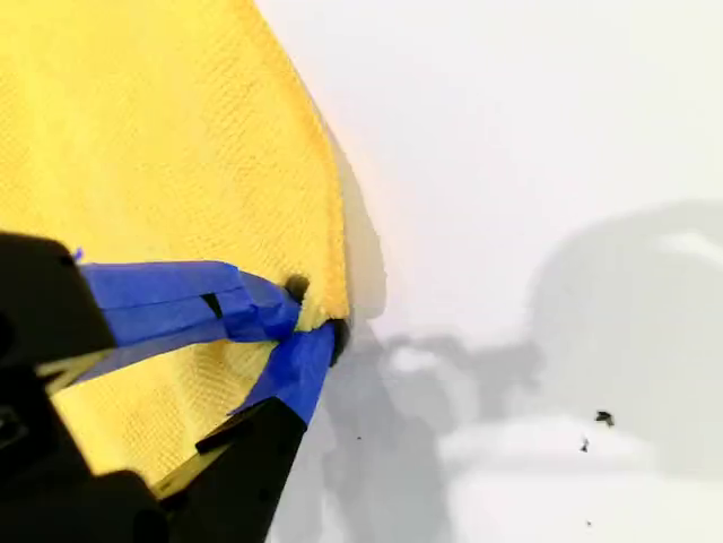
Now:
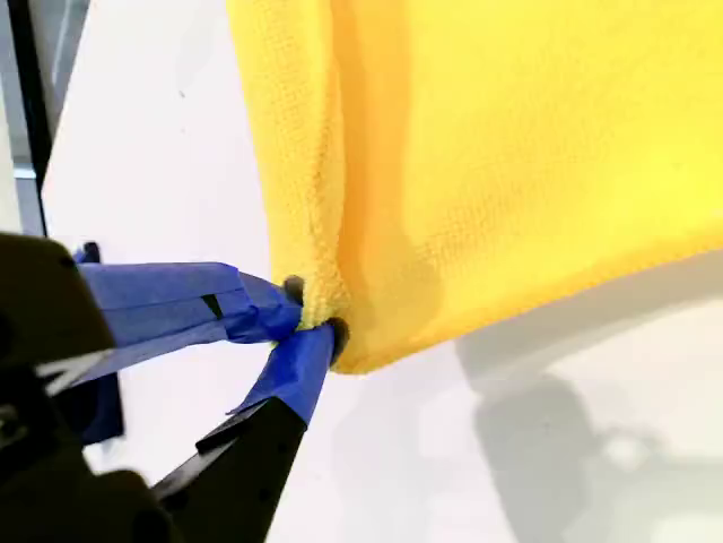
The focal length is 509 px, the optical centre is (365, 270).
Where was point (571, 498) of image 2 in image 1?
out of view
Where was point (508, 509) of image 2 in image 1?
out of view
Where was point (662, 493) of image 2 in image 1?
out of view
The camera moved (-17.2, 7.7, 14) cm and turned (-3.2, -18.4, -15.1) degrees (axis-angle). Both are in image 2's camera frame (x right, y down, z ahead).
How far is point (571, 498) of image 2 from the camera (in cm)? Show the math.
Match in image 1: out of view, so can't triangulate
Depth by eye ≈ 16.8 cm
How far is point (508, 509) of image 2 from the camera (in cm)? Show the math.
Match in image 1: out of view, so can't triangulate
Depth by eye ≈ 18.4 cm
